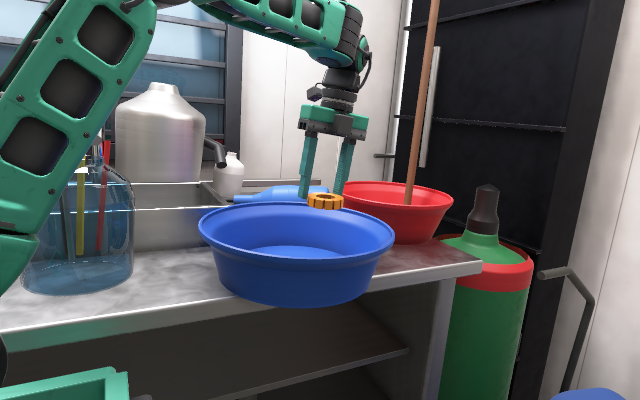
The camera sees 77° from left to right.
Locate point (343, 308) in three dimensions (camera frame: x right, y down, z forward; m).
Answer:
(0.079, 0.364, 1.358)

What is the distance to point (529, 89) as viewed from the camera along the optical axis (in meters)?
1.362

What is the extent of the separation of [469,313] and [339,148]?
42.05 inches

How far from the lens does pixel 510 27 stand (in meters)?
1.417

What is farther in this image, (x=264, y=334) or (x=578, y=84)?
(x=578, y=84)

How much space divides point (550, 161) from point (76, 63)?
4.404 feet

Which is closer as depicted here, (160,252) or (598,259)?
(160,252)

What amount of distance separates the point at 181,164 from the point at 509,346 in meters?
1.190

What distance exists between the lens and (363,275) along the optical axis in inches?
29.52

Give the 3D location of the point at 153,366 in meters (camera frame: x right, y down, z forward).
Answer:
(-0.409, 0.409, 0.994)

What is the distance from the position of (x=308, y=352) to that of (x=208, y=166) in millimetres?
983

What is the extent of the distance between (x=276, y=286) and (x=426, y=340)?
58.8cm

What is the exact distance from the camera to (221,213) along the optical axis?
3.005 feet

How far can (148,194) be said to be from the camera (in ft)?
3.866

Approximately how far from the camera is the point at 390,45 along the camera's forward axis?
2.043 metres

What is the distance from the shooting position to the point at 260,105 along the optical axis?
5.937 ft

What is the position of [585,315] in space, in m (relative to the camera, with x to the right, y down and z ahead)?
(0.821, 0.357, 1.253)

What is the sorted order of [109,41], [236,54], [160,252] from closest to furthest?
[109,41] < [160,252] < [236,54]

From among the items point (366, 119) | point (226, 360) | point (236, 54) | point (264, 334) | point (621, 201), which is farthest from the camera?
point (236, 54)

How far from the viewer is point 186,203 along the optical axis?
123.4 centimetres

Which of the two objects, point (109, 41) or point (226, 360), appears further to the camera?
point (226, 360)

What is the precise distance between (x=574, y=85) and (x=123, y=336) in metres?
1.511

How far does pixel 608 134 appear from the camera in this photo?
1.362 m
